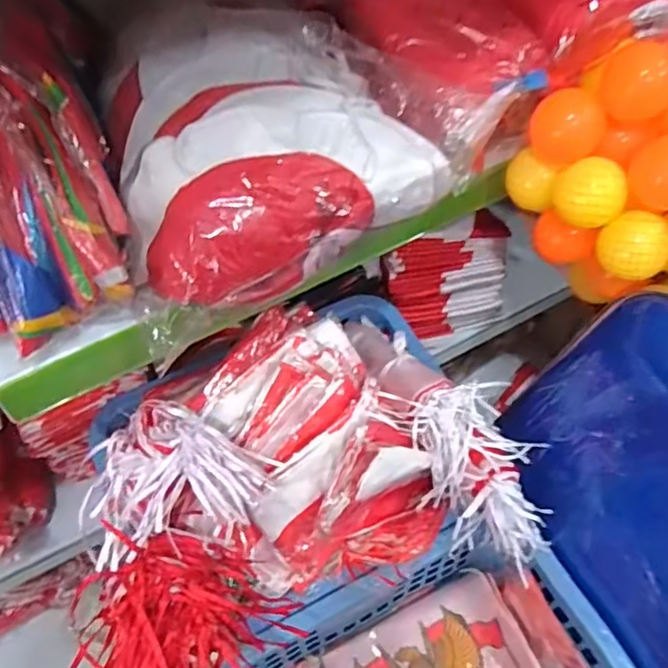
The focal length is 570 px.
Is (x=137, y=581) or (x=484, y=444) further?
(x=484, y=444)

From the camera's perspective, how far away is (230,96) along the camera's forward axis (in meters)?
0.495

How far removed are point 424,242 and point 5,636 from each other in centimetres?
97.6

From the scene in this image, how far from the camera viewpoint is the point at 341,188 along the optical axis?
18.54 inches

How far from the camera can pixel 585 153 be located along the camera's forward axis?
1.634 ft

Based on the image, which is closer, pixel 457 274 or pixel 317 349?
pixel 317 349

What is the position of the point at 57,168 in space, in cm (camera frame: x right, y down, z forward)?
(-21.2, -12.7, 44.3)

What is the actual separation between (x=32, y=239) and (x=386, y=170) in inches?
11.45

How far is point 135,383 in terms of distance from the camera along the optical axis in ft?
2.339

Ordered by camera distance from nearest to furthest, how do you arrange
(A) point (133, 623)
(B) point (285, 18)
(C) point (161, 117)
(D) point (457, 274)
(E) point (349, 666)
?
(A) point (133, 623)
(C) point (161, 117)
(B) point (285, 18)
(E) point (349, 666)
(D) point (457, 274)

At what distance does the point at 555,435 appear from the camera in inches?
25.33

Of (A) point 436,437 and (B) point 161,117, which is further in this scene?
(A) point 436,437

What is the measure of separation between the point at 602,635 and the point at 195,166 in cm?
58.9

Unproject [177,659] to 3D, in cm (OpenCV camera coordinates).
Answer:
(-11.9, 24.9, 44.0)

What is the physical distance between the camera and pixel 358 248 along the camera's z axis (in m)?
0.532

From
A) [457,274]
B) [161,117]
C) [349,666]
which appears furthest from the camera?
[457,274]

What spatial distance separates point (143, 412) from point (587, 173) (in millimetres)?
441

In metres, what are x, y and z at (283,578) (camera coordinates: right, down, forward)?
(-0.052, 0.253, 0.593)

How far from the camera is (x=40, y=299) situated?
1.550ft

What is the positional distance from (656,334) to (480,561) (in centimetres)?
33.6

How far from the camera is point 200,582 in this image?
1.572 ft

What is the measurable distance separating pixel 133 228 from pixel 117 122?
11.7 centimetres

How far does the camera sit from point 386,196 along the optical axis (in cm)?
48.4
